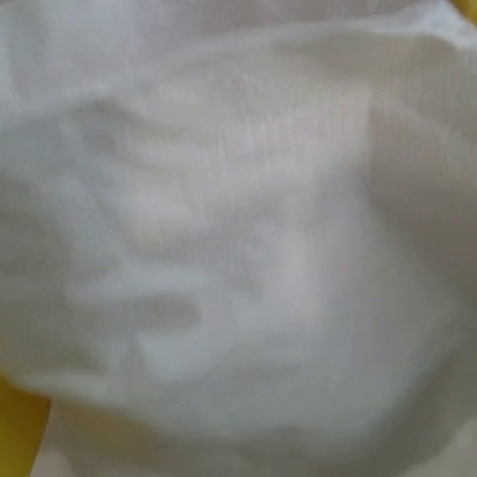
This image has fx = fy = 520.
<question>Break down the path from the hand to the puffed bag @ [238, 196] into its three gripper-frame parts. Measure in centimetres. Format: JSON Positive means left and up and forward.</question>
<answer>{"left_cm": 0.4, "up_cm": 3.8, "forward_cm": -0.2}</answer>
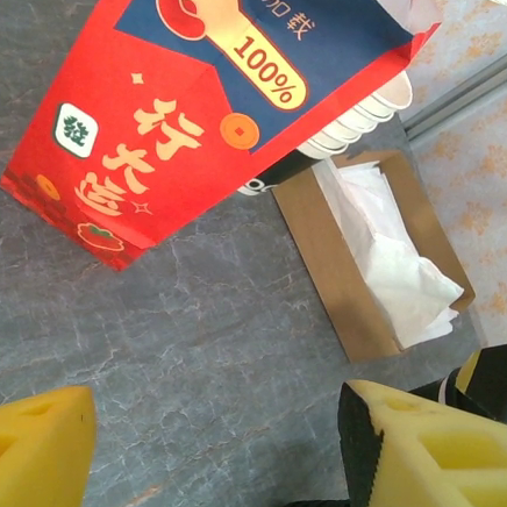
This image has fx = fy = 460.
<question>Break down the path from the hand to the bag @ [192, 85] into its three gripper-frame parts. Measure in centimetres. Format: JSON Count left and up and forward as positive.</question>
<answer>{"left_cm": 1.2, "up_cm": 4.2, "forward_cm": 15.7}</answer>
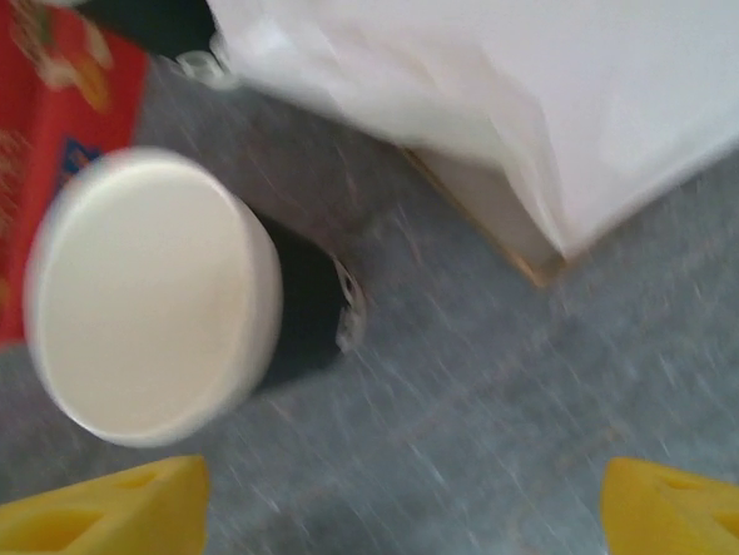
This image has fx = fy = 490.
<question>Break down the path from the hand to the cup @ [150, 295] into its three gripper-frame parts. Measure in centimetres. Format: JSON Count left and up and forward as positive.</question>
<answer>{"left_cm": 7.8, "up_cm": 0.8, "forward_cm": 6.6}</answer>
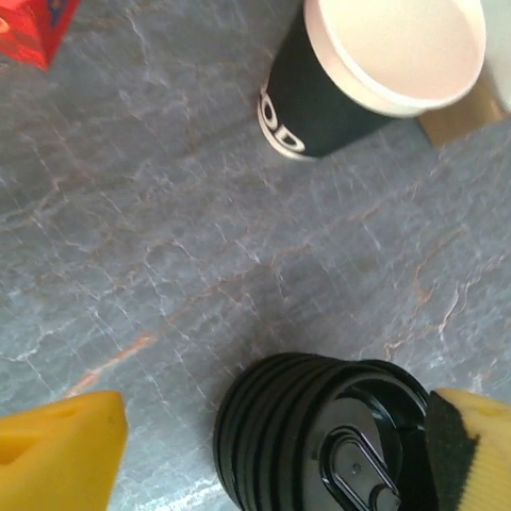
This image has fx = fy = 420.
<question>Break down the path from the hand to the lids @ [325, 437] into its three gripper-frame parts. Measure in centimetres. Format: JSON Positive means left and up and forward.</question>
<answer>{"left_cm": -2.3, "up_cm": -7.5, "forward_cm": 5.8}</answer>
